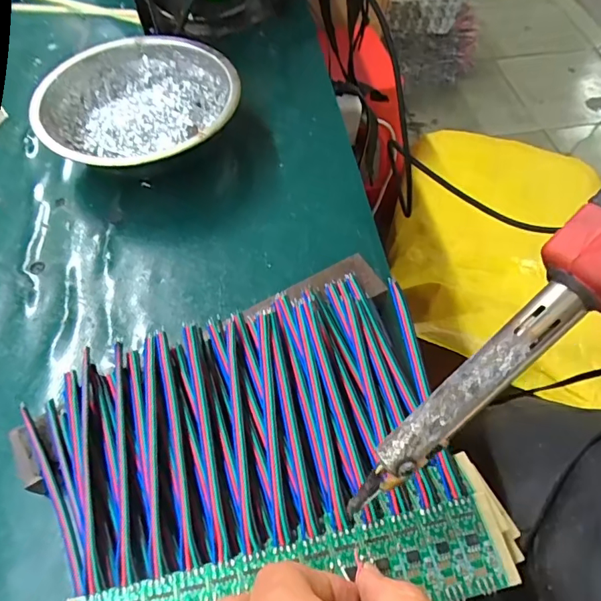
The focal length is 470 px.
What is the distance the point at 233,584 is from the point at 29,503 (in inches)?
4.00

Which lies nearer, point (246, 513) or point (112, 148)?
point (246, 513)

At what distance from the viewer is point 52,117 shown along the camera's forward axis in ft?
1.001

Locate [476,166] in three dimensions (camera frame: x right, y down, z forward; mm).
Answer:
(445, -338, 1173)

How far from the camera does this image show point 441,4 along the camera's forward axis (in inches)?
56.59

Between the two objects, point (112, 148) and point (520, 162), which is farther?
point (520, 162)

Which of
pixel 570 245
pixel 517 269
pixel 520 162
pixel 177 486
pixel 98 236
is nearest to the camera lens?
pixel 570 245

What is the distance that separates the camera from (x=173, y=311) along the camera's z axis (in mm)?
260

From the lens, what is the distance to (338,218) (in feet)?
0.962

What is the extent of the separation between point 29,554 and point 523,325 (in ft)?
0.712

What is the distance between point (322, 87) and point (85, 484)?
12.66 inches

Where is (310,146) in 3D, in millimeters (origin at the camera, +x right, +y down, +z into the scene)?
(7, -110, 332)

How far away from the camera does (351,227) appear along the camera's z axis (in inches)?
11.37

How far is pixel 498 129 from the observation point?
1.574 meters

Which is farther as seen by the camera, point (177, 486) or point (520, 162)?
point (520, 162)

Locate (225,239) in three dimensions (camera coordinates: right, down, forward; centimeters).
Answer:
(-4.6, -3.8, 28.6)

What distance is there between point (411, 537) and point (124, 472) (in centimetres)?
12.1

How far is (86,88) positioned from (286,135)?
14.6 cm

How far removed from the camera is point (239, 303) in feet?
0.858

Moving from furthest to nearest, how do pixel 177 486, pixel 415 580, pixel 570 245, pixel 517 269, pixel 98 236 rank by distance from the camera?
pixel 517 269 → pixel 98 236 → pixel 177 486 → pixel 415 580 → pixel 570 245

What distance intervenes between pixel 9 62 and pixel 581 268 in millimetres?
458

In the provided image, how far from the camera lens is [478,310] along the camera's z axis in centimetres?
63.3

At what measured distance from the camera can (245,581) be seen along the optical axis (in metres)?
0.177
